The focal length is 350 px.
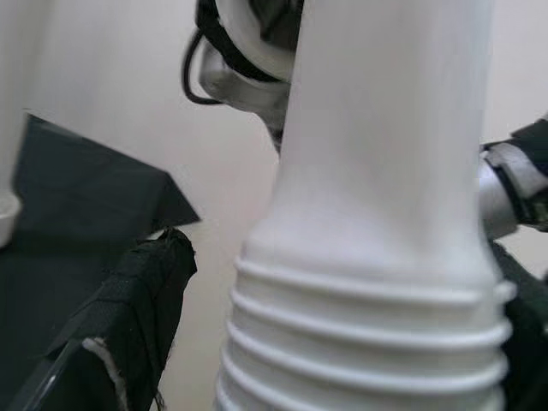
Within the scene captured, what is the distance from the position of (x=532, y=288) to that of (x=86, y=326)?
0.266ft

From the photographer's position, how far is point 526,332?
2.47 inches

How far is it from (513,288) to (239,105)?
214 mm

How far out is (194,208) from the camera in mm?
660

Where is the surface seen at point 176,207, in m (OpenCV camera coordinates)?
(-0.182, 0.002, 0.633)

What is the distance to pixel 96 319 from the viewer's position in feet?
0.20

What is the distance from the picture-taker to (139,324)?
2.70 inches

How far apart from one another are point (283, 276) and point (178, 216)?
59.9 cm

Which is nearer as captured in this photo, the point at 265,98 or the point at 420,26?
the point at 420,26

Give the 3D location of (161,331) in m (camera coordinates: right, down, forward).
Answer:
(-0.025, 0.027, 0.077)

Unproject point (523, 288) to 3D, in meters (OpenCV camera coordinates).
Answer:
(0.047, 0.016, 0.066)

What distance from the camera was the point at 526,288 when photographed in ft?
0.22

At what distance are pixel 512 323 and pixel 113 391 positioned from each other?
0.07m

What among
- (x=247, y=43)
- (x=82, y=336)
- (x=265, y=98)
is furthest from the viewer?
(x=265, y=98)

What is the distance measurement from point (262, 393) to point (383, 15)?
8.2 centimetres

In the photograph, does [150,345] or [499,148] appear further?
[499,148]

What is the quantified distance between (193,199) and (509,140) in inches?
20.48

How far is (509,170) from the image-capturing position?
228mm

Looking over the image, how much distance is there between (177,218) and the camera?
0.64 metres

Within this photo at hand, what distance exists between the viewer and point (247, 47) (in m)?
0.15

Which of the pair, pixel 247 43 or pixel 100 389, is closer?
pixel 100 389

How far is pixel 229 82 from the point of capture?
8.77 inches

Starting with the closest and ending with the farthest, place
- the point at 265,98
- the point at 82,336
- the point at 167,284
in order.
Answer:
the point at 82,336, the point at 167,284, the point at 265,98
